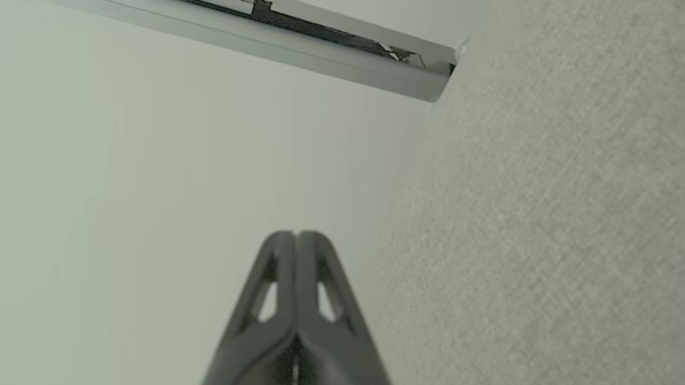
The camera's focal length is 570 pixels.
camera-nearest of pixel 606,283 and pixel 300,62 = pixel 606,283
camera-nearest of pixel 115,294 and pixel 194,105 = pixel 194,105
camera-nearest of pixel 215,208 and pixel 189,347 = pixel 215,208
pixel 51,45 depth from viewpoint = 59.8 centimeters
